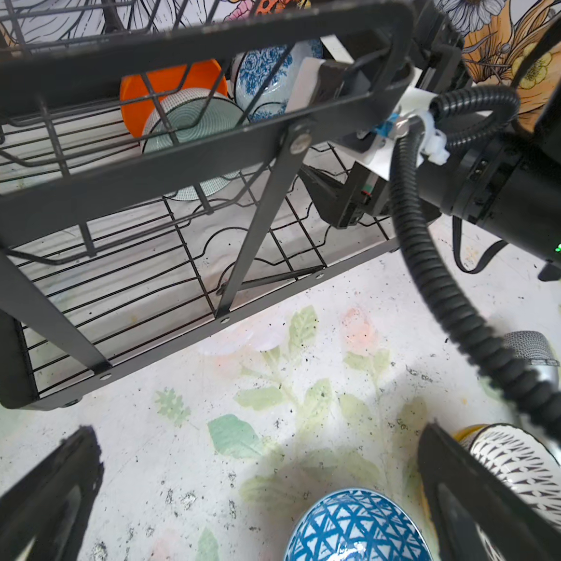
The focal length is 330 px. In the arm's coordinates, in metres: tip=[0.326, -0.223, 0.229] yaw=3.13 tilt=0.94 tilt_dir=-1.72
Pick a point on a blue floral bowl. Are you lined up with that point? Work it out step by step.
Blue floral bowl: at (354, 527)
Spot straight below the gripper: (213, 438)
Gap right in the image ≈ 0.119 m
Gap up in the image ≈ -0.064 m
Image right, in the arm's axes = (cos(yaw), sin(yaw)) = (cos(3.13), sin(3.13)) = (-1.000, 0.012)
Image up, in the arm's axes = (-sin(yaw), cos(yaw)) = (-0.012, -1.000)
Move = gap right × image right + gap up × image up = 0.119 × (-1.000, 0.012) + (-0.064) × (-0.012, -1.000) = (-0.118, 0.065) m
New position = tip + move = (0.326, -0.223) + (-0.118, 0.065) = (0.208, -0.158) m
Distance to move = √((-0.118)² + 0.065²) = 0.135 m
Lined up (within 0.02 m)? 0.135 ≥ 0.02, so no
